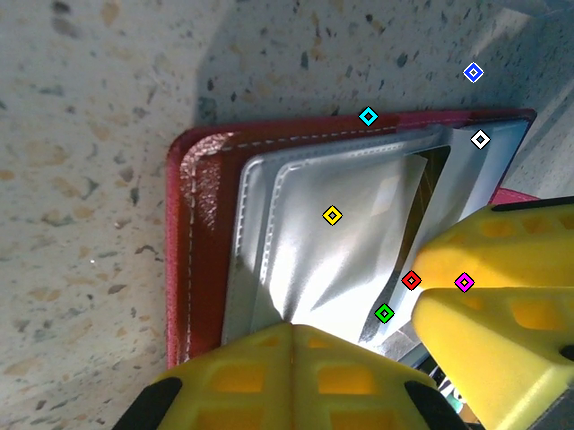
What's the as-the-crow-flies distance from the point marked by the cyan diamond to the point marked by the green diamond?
approximately 0.087 meters
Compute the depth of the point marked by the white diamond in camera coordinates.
approximately 0.120 meters
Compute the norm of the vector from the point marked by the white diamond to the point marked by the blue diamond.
approximately 0.024 meters
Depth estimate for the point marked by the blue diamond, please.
approximately 0.106 meters
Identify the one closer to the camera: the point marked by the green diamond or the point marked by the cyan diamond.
the point marked by the cyan diamond
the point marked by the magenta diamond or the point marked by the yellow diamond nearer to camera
the point marked by the yellow diamond
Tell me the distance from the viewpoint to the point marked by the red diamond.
approximately 0.131 meters
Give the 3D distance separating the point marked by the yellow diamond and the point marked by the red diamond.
approximately 0.065 meters
